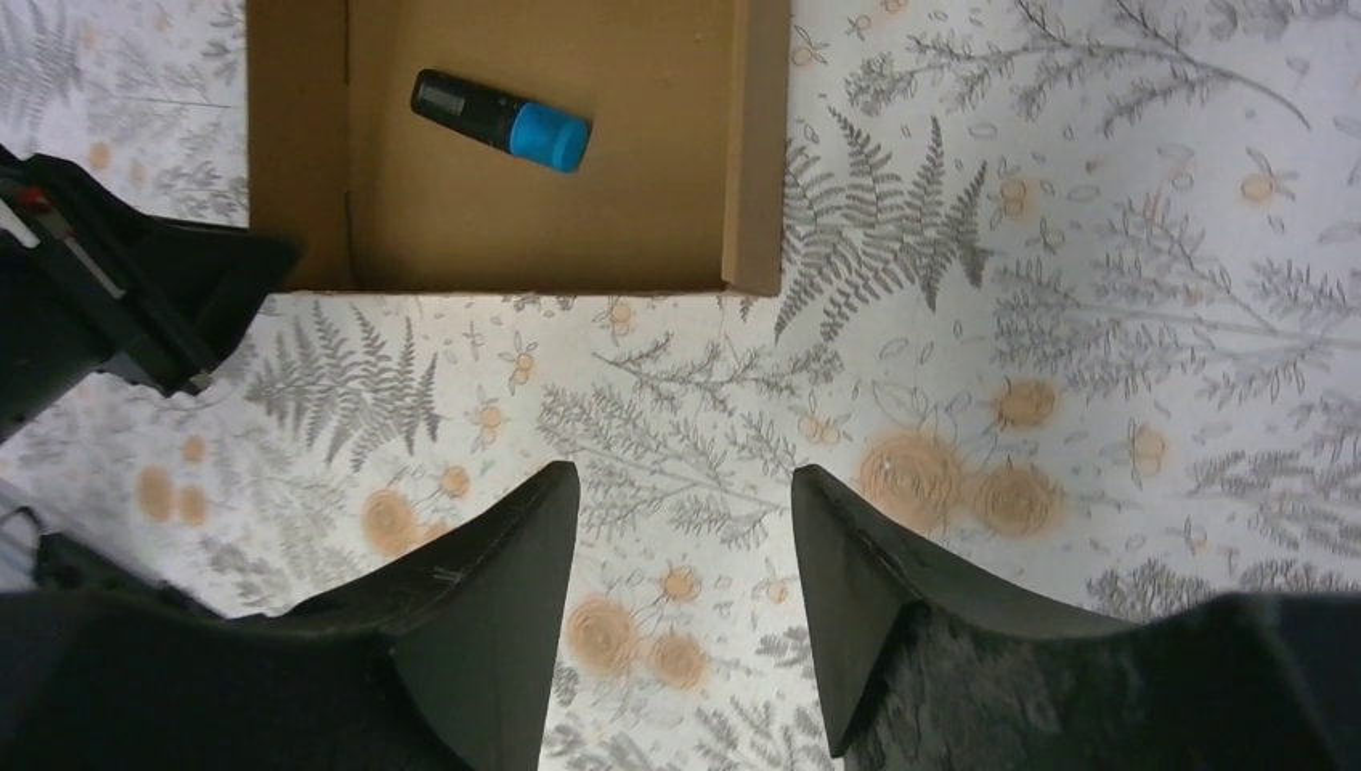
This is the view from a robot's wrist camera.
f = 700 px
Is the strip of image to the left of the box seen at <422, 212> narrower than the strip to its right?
Yes.
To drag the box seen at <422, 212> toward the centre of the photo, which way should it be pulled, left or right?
Right.
